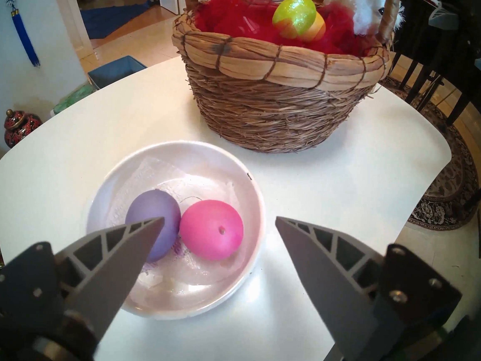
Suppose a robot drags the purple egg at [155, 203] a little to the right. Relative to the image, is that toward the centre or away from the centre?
toward the centre
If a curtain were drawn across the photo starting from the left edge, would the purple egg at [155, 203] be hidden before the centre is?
yes
